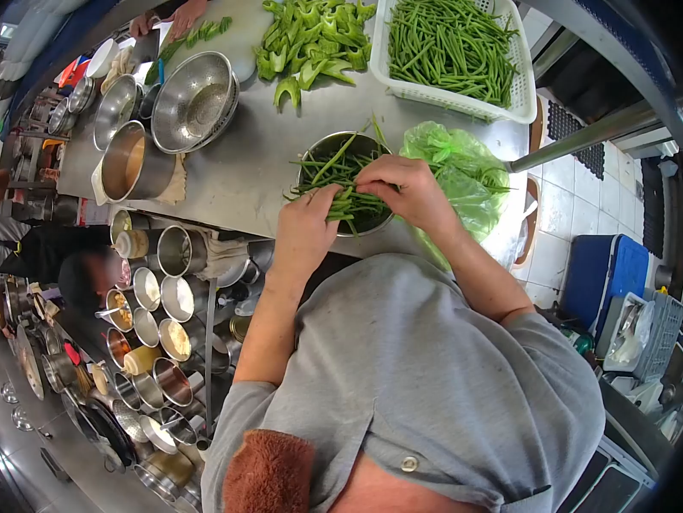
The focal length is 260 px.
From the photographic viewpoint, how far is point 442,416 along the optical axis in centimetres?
15.2

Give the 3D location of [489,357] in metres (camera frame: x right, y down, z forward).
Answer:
(0.130, 0.086, 0.189)

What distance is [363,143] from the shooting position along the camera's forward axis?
1.431 feet

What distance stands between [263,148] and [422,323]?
43.8cm

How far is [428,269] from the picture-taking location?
40.6 centimetres

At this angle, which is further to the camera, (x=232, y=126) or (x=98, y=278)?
(x=98, y=278)

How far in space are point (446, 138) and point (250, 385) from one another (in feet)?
1.668

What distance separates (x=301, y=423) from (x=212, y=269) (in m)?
0.477

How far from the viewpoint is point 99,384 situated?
0.627 m

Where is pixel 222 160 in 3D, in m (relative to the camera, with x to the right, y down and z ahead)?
(-0.254, -0.209, 0.497)

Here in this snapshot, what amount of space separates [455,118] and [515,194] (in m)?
0.186

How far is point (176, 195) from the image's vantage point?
0.516 m

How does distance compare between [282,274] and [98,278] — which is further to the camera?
[98,278]

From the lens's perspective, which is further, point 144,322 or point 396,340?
point 144,322

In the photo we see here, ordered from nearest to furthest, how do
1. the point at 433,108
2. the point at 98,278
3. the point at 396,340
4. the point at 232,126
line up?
the point at 396,340 → the point at 433,108 → the point at 232,126 → the point at 98,278

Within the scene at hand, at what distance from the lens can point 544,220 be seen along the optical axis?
118.0 centimetres

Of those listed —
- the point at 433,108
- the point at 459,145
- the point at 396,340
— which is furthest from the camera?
the point at 433,108

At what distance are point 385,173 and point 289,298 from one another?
0.192 meters

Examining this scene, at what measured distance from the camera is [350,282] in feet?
1.182

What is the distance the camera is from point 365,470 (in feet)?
0.452

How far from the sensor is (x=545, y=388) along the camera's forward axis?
5.35 inches

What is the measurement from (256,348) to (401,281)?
0.726 ft

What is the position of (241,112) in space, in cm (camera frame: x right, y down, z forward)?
(-21.2, -31.5, 47.9)
